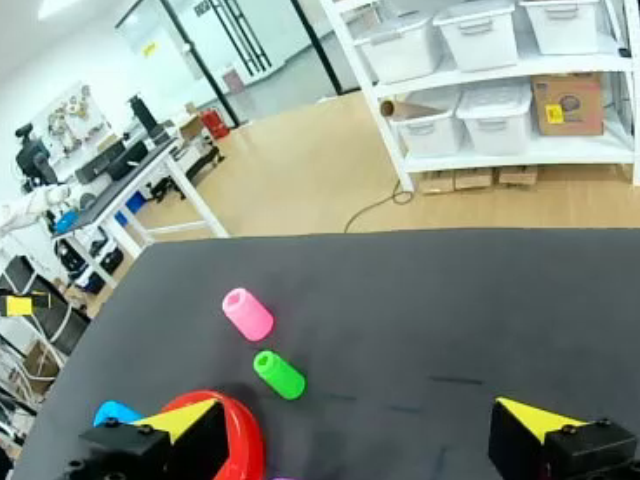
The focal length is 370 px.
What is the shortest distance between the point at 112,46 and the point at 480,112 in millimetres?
4623

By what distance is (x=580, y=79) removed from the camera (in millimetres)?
1067

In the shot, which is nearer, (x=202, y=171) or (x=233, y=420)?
(x=233, y=420)

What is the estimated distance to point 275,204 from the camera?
91.30 inches

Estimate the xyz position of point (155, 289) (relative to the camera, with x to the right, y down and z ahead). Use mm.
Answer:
(-314, 86, 645)

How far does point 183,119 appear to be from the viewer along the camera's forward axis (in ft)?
12.574

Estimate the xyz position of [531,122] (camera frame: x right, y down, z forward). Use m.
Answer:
(0.916, -0.553, 1.390)

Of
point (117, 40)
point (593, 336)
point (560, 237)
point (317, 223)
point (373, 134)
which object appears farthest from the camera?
point (117, 40)

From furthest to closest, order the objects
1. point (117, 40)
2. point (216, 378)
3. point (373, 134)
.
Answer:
1. point (117, 40)
2. point (373, 134)
3. point (216, 378)

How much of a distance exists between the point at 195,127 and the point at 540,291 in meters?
4.034

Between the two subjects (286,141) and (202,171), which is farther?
(202,171)

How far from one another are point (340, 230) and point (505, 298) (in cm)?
149.9

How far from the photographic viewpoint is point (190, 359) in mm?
451

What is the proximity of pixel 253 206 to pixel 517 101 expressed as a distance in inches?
69.15

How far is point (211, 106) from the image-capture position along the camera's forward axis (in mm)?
4165

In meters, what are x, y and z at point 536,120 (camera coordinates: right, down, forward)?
(0.932, -0.558, 1.368)

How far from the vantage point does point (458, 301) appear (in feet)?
1.064

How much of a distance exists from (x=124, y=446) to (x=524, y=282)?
333 mm

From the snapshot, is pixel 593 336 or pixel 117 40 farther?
pixel 117 40

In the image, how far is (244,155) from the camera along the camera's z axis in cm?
339.1

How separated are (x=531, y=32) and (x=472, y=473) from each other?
1.525m

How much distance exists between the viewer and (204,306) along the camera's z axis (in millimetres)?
520

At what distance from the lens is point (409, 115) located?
1.516 meters
